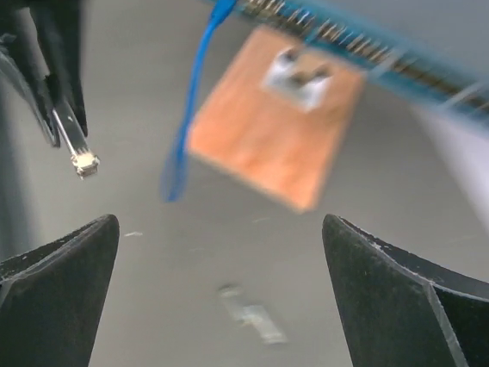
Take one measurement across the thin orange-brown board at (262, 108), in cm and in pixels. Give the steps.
Actual size ≈ 22.9 cm
Edge pixels: (216, 86), (338, 145)
Size in the image = √((338 - 216)² + (145 - 86)²) = 136 px
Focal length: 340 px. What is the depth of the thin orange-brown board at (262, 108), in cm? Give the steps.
Distance = focal length · actual size / size in the image = 340 · 22.9 / 136 = 57.2 cm
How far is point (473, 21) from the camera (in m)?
0.273
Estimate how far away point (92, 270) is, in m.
0.119
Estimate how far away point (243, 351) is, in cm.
43.4
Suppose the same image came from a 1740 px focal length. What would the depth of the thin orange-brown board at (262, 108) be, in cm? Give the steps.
Distance = focal length · actual size / size in the image = 1740 · 22.9 / 136 = 293.0 cm
